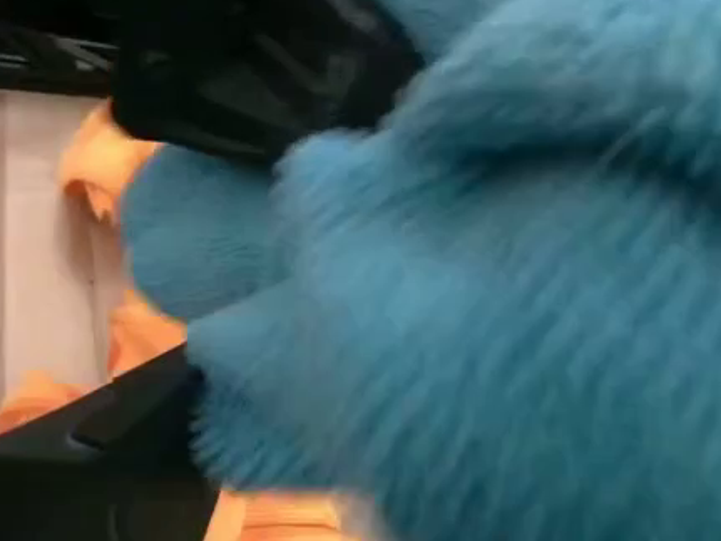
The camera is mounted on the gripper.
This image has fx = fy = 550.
Input: Quick one: fingertip distance to the orange cloth at (258,518)? Measure in cm.
Output: 17 cm
